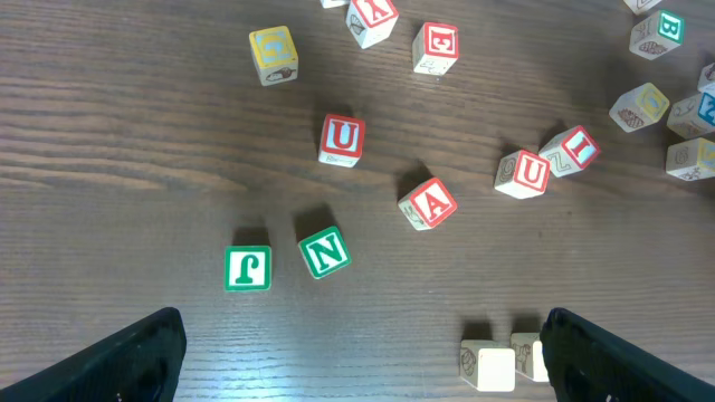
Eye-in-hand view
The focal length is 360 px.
Numbering them 1 and 2 from the left in this photo, which gets number 1, the red-bordered cube at 343,128 or the green-bordered airplane cube at 659,32?
The red-bordered cube

Someone told to hand over the right one of the red-bordered cube at 343,128 and the green-bordered airplane cube at 659,32, as seen in this photo, gives the red-bordered cube at 343,128. Was that wrong?
Yes

After a horizontal mirror of the image, is the red-lettered cube at 428,204 found to the left or right of the green-faced cube at 247,257?
Left

If this image had been mistakenly mirrored left-to-right, on which side of the green-faced cube at 247,257 would the red-lettered cube at 428,204 appear, right or left?
Left

